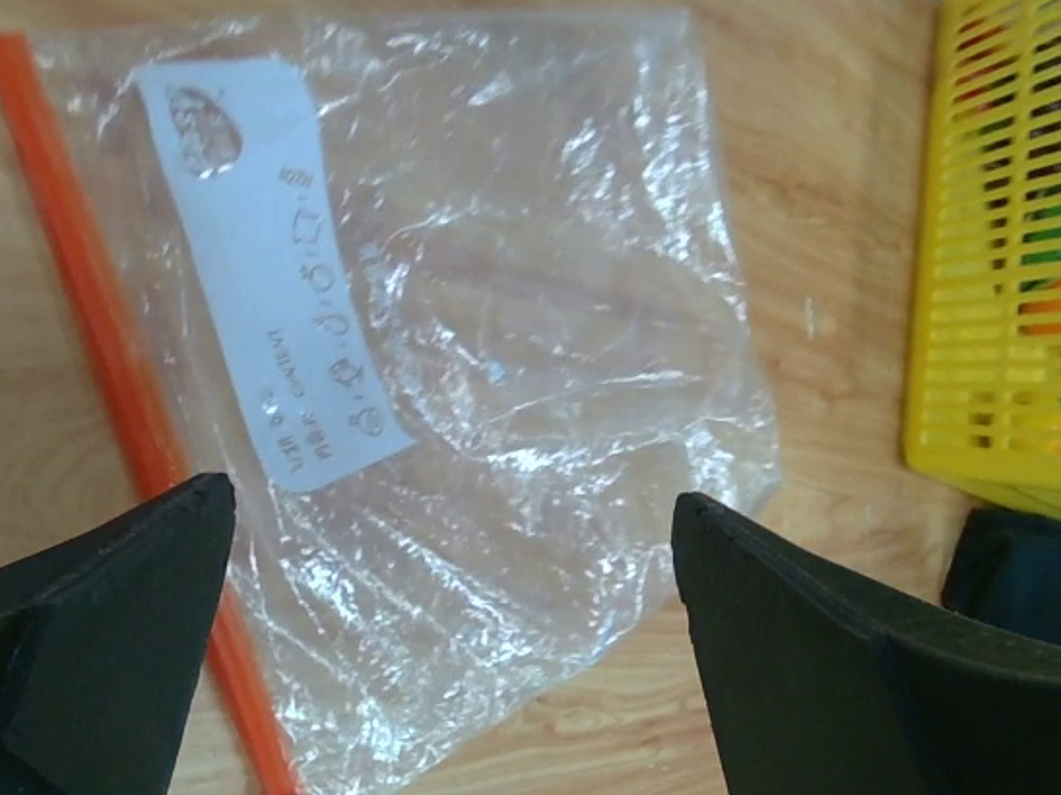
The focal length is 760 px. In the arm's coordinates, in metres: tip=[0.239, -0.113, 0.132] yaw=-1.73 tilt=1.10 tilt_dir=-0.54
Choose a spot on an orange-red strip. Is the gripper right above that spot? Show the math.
Orange-red strip: pixel (150, 441)
Going straight down, the gripper lands at: (232, 490)
Gap right in the image ≈ -0.029 m
Gap up in the image ≈ 0.015 m
Image right, in the arm's axes = (cos(yaw), sin(yaw)) = (cos(-1.73), sin(-1.73)) = (-0.159, -0.987)
Image up, in the arm's axes = (-sin(yaw), cos(yaw)) = (0.987, -0.159)
Move = gap right * image right + gap up * image up = -0.029 * (-0.159, -0.987) + 0.015 * (0.987, -0.159) = (0.019, 0.026) m
Goal = tip + move = (0.239, -0.113) + (0.019, 0.026) = (0.258, -0.087) m
Distance to move = sqrt(0.019^2 + 0.026^2) = 0.032 m
Lined up (within 0.02 m)? 0.032 >= 0.02, so no
